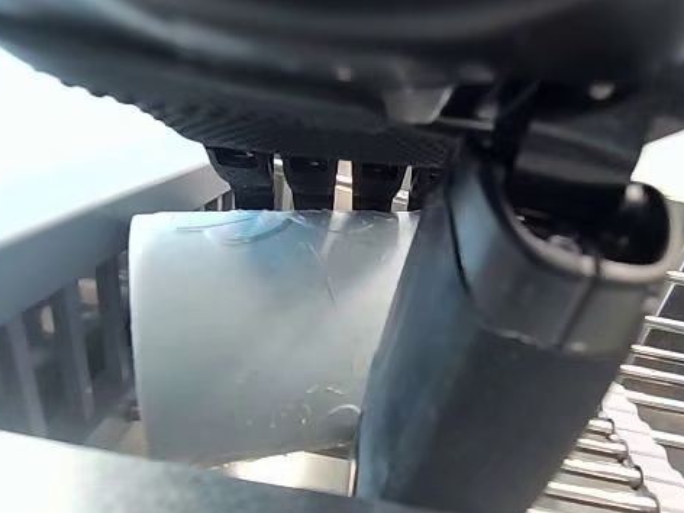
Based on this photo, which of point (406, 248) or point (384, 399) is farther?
point (406, 248)

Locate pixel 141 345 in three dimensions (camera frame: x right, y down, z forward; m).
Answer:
(-0.043, 0.020, 0.102)

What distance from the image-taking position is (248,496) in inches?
2.57

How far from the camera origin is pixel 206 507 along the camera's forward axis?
6.3 centimetres

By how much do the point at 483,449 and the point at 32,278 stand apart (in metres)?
0.118

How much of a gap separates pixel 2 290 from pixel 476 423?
116mm

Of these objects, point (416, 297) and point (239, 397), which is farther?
point (239, 397)

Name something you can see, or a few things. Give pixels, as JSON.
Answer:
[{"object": "pale cup", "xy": [251, 332]}]

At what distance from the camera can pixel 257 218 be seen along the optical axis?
0.113 metres

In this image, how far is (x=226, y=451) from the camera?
0.336 feet

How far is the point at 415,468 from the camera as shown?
2.55 inches

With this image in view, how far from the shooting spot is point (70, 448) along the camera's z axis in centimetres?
7.1

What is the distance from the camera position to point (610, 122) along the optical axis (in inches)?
2.08

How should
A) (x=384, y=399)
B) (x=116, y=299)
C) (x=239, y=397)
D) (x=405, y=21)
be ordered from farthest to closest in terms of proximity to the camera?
(x=116, y=299)
(x=239, y=397)
(x=384, y=399)
(x=405, y=21)

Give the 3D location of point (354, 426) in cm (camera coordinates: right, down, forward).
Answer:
(0.3, 3.9, 10.0)

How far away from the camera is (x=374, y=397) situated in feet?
0.241

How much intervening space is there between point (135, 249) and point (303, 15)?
0.249 ft
